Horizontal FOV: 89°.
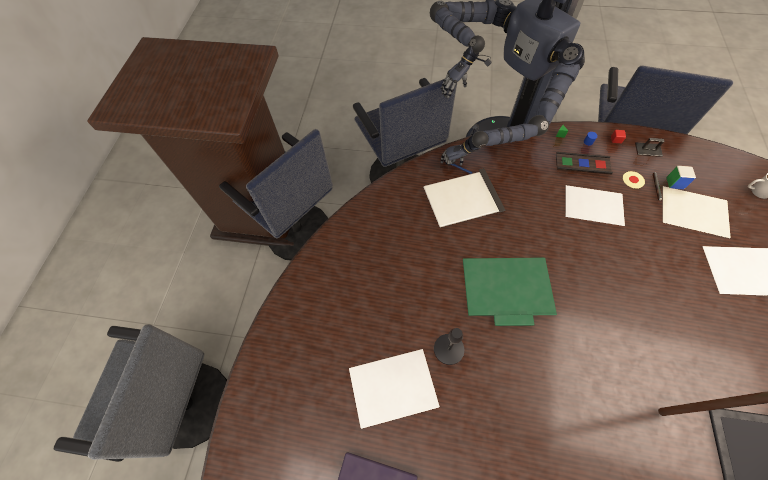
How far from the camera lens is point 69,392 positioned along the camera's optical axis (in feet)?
7.358

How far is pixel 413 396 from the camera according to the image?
1.481 metres

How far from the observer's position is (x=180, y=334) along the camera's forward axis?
238.0 cm

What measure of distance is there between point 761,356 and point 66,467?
3249 millimetres

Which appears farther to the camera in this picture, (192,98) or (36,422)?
(36,422)

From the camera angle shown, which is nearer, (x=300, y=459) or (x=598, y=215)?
(x=300, y=459)

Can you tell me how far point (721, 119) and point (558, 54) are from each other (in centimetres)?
216.0

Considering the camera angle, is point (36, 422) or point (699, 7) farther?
point (699, 7)

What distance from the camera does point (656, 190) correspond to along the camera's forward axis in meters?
1.868

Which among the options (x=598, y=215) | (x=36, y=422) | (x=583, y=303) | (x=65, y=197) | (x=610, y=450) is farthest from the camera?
(x=65, y=197)

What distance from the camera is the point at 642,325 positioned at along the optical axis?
5.185ft

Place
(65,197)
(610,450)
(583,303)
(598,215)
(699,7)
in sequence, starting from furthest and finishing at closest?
(699,7), (65,197), (598,215), (583,303), (610,450)

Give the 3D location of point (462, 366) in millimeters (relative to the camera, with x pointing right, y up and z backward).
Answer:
(305, -491, -1529)

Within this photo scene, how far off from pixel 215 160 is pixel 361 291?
0.970 meters

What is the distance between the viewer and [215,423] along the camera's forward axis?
1469 mm

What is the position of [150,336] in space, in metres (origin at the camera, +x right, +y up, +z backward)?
(-0.848, -0.350, -1.430)

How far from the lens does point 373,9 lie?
3.826 metres

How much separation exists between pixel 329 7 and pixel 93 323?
338.4 centimetres

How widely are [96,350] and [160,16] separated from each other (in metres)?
2.860

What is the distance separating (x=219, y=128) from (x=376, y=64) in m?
2.221

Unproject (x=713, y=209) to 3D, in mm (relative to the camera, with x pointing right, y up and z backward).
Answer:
(1519, 141, -1816)

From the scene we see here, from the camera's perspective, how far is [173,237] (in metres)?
2.699

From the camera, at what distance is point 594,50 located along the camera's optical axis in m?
3.449
